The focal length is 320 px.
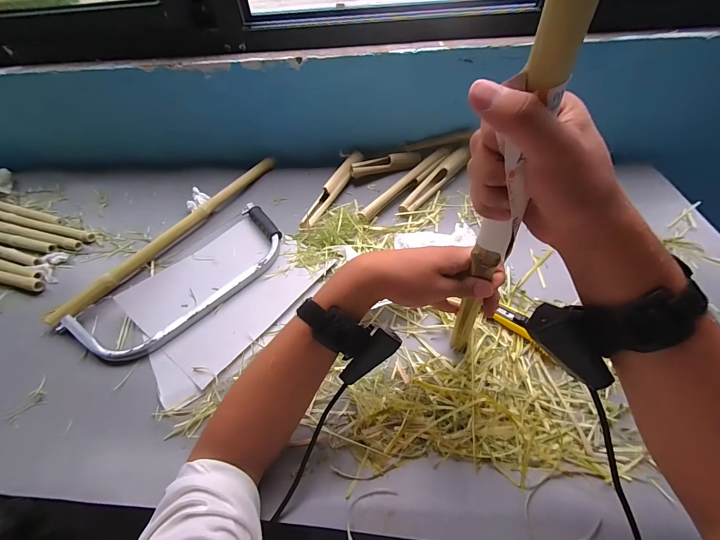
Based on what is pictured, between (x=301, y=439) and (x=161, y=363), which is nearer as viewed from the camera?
(x=301, y=439)

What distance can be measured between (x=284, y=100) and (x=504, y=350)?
61.1 cm

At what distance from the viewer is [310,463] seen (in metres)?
0.358

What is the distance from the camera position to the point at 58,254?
574 millimetres

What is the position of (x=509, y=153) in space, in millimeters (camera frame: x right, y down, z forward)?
(96, -75, 210)

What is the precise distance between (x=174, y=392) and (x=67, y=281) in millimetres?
315

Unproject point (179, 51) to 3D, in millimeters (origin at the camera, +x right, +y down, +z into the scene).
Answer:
(-662, -802, 1188)

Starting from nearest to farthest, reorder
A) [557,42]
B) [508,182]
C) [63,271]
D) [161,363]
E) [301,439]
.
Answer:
[557,42], [508,182], [301,439], [161,363], [63,271]

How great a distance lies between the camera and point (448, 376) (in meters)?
0.408

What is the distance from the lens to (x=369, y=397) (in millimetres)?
398

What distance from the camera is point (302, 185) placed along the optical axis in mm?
718

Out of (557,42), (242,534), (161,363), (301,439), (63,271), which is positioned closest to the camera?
(557,42)

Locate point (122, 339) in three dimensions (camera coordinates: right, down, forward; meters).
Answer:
(-0.347, 0.101, 0.468)

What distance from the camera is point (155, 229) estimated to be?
0.639m

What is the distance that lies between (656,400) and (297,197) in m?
0.626

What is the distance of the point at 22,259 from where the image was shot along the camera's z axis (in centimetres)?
59.0

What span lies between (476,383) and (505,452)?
75 mm

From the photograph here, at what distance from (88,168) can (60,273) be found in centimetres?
39.2

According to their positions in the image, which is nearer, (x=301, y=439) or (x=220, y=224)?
(x=301, y=439)

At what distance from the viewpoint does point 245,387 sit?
307 millimetres

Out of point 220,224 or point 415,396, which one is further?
point 220,224

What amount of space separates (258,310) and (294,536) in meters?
0.378

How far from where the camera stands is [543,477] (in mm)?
337
